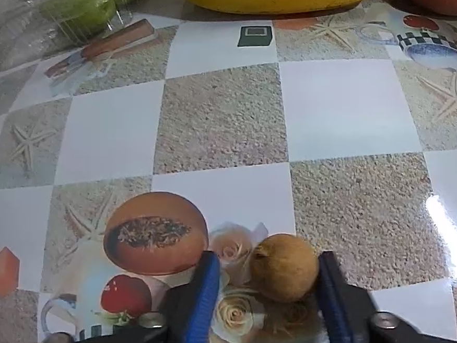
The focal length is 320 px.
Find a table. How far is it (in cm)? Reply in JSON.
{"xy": [352, 100], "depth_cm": 16.0}
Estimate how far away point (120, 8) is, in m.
0.214
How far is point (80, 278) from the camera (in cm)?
13.3
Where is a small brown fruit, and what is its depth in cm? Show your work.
Location: (284, 267)
Edges: (283, 233), (283, 303)
Apparent size = 303 − 233 = 70 px
Actual size ≈ 2.6 cm
Distance = focal length × actual size ÷ apparent size = 320 × 2.6 ÷ 70 = 11.9 cm
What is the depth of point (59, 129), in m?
0.172
